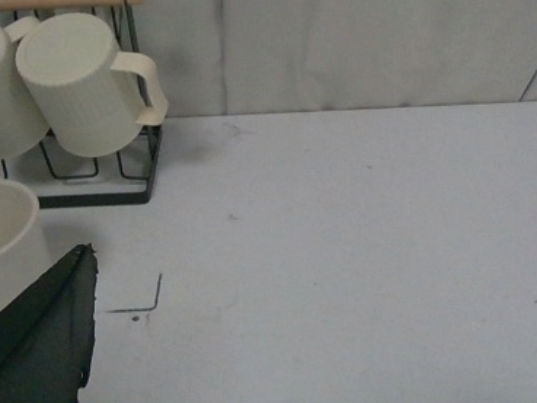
Q: To spot the cup near the end of an edge-to-edge sweep of the photo, should the sweep begin at the left or right edge? Answer in JSON.
A: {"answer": "right"}
Q: To reach the cup from the image centre, should the gripper move away from or towards the image's right edge? Answer in JSON.
A: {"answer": "away from"}
